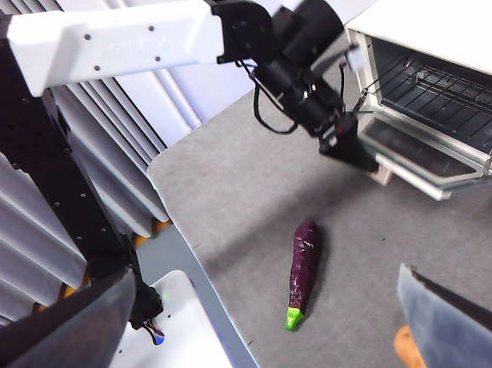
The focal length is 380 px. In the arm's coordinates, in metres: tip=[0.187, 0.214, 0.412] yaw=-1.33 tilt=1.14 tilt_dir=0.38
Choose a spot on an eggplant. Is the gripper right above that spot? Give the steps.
Eggplant: pixel (301, 271)
Going straight down, the gripper lands: below the image
Offset right in the image ≈ -0.060 m
Offset up in the image ≈ 0.244 m
Image right, in the arm's axes = (cos(yaw), sin(yaw)) = (cos(-1.33), sin(-1.33)) = (0.238, -0.971)
Image up, in the arm's axes = (-sin(yaw), cos(yaw)) = (0.971, 0.238)
Move = offset right × image right + offset up × image up = -0.060 × (0.238, -0.971) + 0.244 × (0.971, 0.238) = (0.223, 0.116) m
Target = tip + move = (0.187, 0.214) + (0.223, 0.116) = (0.410, 0.330) m
Length of the move = √(0.223² + 0.116²) = 0.251 m
Lined up (within 0.02 m)? 0.251 ≥ 0.02, so no
